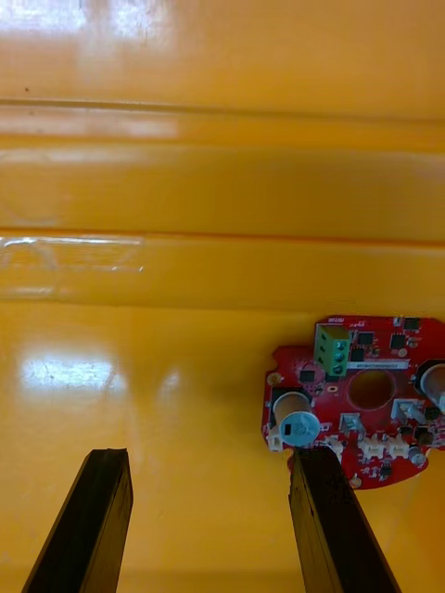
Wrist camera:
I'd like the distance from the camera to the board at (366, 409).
15.7 cm from the camera.
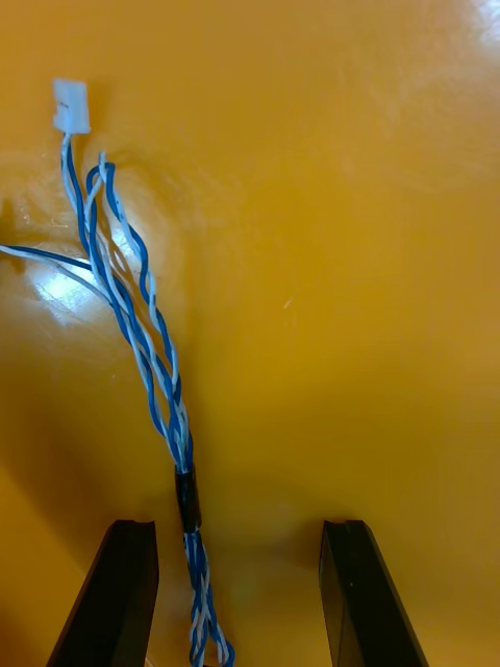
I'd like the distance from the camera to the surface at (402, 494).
9.7 cm from the camera.
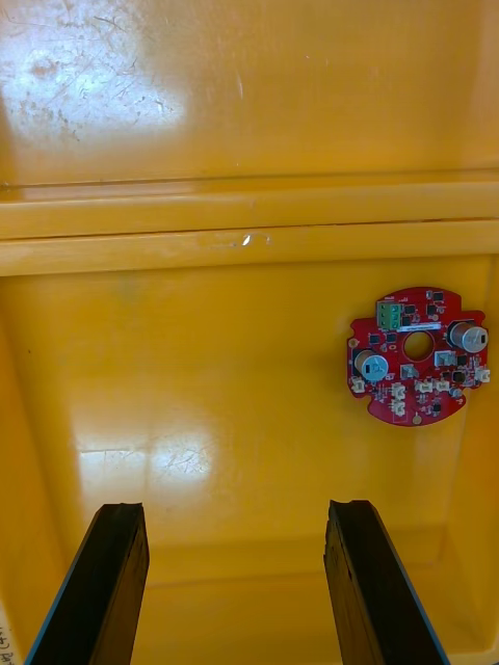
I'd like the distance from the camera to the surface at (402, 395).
25.6 cm from the camera.
